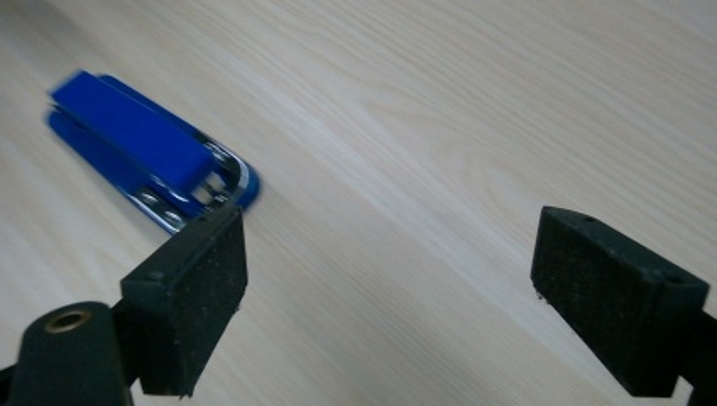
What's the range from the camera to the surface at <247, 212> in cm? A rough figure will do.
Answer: 22 cm
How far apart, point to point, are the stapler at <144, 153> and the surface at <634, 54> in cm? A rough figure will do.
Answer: 35 cm
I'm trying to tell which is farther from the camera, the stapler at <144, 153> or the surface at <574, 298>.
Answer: the stapler at <144, 153>
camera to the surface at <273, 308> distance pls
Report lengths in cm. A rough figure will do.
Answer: 20 cm
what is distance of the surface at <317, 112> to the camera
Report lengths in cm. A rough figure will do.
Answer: 25 cm
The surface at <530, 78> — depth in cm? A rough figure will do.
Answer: 27 cm
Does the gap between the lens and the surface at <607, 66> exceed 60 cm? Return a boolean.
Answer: false
